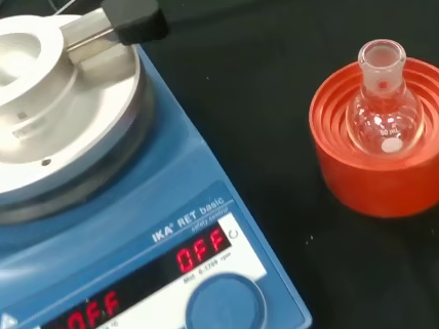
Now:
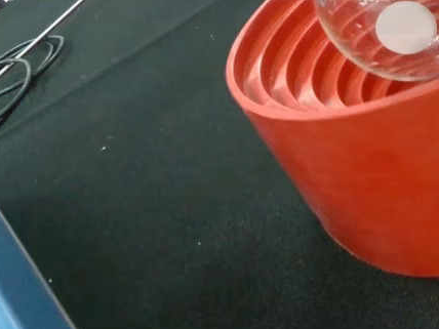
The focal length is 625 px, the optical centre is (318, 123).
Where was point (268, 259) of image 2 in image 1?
[298, 183]
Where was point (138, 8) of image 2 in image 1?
out of view
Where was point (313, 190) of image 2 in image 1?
[330, 173]
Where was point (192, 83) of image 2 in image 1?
[262, 57]
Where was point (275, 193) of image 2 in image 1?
[304, 151]
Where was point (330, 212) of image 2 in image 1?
[333, 181]
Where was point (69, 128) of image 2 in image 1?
[182, 52]
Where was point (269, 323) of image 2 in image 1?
[297, 209]
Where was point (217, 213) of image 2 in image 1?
[276, 151]
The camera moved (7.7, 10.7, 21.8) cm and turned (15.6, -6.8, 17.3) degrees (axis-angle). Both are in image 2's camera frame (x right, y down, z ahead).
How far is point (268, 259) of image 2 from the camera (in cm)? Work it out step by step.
In image 1: (298, 183)
Lens distortion: small
With the camera's turn undone = (298, 183) rotated by (-15.6, 6.8, -17.3) degrees = (420, 354)
Parallax in x = 420 - 268 = 152 px
Pixels from centre = 420 - 318 = 102 px
Depth = (focal length × move right - pixels from centre × move ahead) / parallax = (625 × 7.7 - 102 × 21.8) / 152 = (4812.5 - 2223.6) / 152 = 2588.9 / 152 = 17.0 cm
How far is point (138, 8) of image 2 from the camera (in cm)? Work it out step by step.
In image 1: out of view, so can't triangulate
Depth ≈ 40.7 cm
